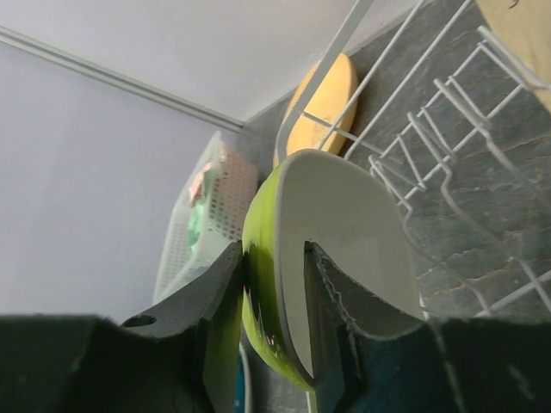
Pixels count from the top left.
> Please compute the straight-line distance between the spot at <149, 73> and the spot at <390, 207>. Measure in mm.
About 826 mm
> Does the camera see the spot at <230, 372> from a shorter distance than the spot at <336, 181>?
Yes
> What's the distance to the spot at <326, 307> from the camera position, in mm?
About 85 mm
> Under 60 mm from the camera, the spot at <221, 388>?
No
> Depth-wise, which is further back, the spot at <149, 73> or the spot at <390, 207>?
The spot at <149, 73>
> How far does the camera sit from the spot at <360, 178>, in mm?
About 193 mm
> Between the spot at <360, 178> and the spot at <326, 307>, what's the distance, in mm?
About 119 mm
